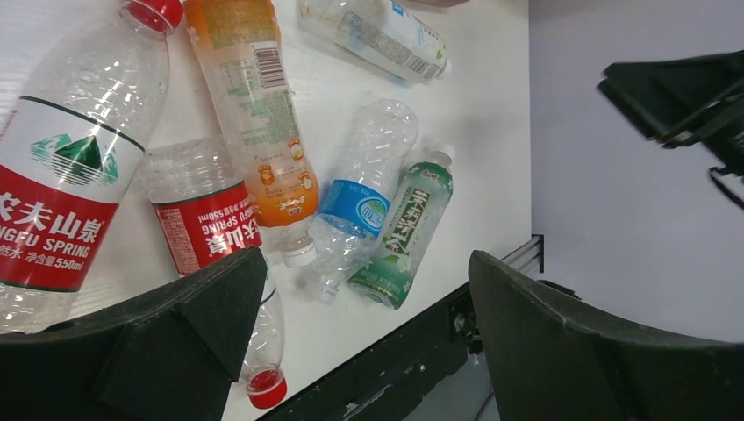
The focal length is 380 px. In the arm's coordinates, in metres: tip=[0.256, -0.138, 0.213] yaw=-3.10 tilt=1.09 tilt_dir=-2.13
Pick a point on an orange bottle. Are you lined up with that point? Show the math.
Orange bottle: at (260, 115)
Spot straight below the gripper: (202, 228)
Gap right in the picture ≈ 0.044 m
Gap up in the picture ≈ 0.081 m
Picture right, in the arm's axes = (cos(yaw), sin(yaw)) = (cos(-3.10), sin(-3.10)) = (-0.999, -0.042)
Picture up, in the arm's axes = (-sin(yaw), cos(yaw)) = (0.042, -0.999)
Move = gap right × picture right + gap up × picture up = 0.044 × (-0.999, -0.042) + 0.081 × (0.042, -0.999) = (-0.041, -0.083) m
New position = tip + move = (0.256, -0.138) + (-0.041, -0.083) = (0.215, -0.221) m
Length of the move = √((-0.041)² + (-0.083)²) = 0.093 m
Lined up (within 0.02 m)? 0.093 ≥ 0.02, so no
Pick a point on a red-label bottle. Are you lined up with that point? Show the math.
Red-label bottle: at (61, 210)
Spot straight below the gripper: (202, 228)
Gap right in the picture ≈ -0.074 m
Gap up in the picture ≈ 0.015 m
Picture right, in the arm's axes = (cos(yaw), sin(yaw)) = (cos(-3.10), sin(-3.10)) = (-0.999, -0.042)
Picture up, in the arm's axes = (-sin(yaw), cos(yaw)) = (0.042, -0.999)
Move = gap right × picture right + gap up × picture up = -0.074 × (-0.999, -0.042) + 0.015 × (0.042, -0.999) = (0.075, -0.012) m
New position = tip + move = (0.256, -0.138) + (0.075, -0.012) = (0.331, -0.150) m
Length of the move = √(0.075² + (-0.012)²) = 0.076 m
Lined up (within 0.02 m)? 0.076 ≥ 0.02, so no
